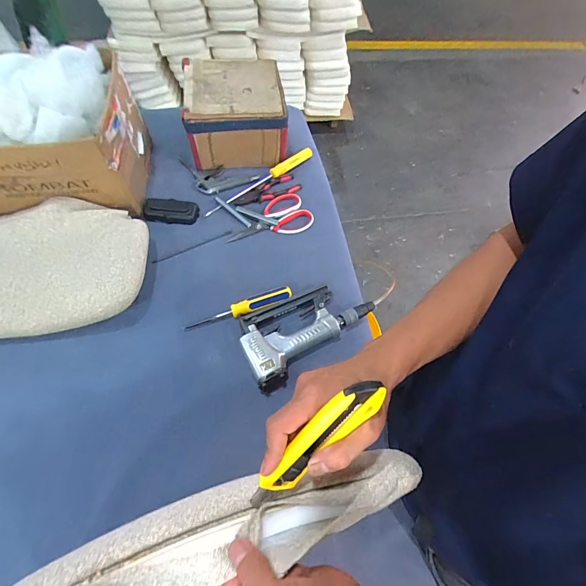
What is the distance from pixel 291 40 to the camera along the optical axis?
1.59m

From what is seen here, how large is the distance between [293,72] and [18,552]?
6.546 ft

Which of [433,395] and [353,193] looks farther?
[353,193]

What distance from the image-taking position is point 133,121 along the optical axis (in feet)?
2.38

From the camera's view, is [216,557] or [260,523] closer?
[216,557]

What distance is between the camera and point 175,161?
2.570ft

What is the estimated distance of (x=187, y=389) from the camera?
550 millimetres

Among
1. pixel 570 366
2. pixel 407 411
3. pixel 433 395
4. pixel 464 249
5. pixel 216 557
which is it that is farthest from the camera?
pixel 464 249

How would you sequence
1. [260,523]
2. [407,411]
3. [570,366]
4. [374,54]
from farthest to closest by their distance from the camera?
[374,54], [407,411], [260,523], [570,366]

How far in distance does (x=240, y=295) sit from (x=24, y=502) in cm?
45.0

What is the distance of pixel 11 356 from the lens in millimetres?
559

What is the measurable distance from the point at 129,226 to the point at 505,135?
197.3 cm

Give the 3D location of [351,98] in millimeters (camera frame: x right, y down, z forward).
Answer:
(366, -1209, 2079)

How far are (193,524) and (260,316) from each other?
0.34 m

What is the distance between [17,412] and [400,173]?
194.2 centimetres

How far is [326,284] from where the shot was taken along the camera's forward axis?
0.67 m

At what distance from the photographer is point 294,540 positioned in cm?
29.6

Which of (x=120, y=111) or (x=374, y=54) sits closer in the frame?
(x=120, y=111)

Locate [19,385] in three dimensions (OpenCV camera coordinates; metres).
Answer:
(-0.452, 0.153, 0.552)

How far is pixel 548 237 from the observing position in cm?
24.1

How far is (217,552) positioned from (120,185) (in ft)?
1.99

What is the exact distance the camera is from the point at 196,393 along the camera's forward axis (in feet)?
1.80

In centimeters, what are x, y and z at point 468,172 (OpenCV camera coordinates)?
(96.8, -66.5, 184.5)
